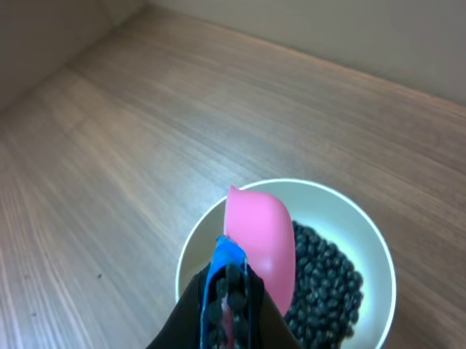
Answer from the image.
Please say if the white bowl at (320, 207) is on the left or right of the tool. right
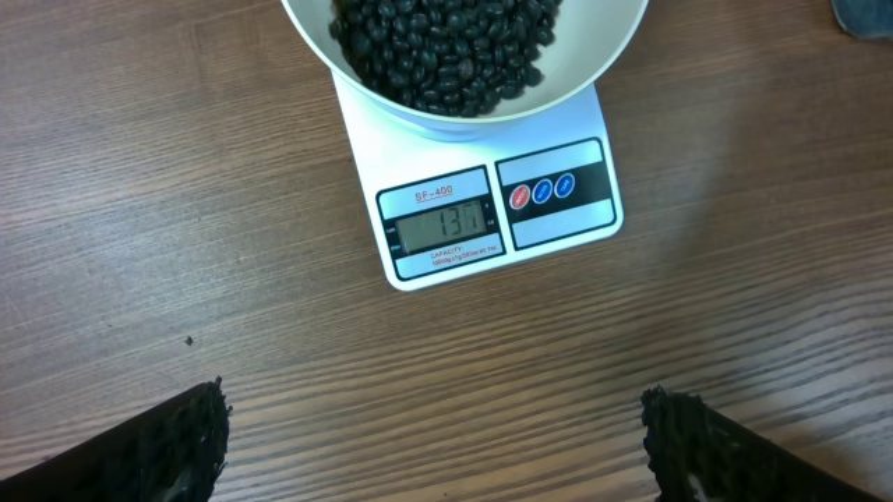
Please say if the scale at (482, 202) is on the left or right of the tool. right
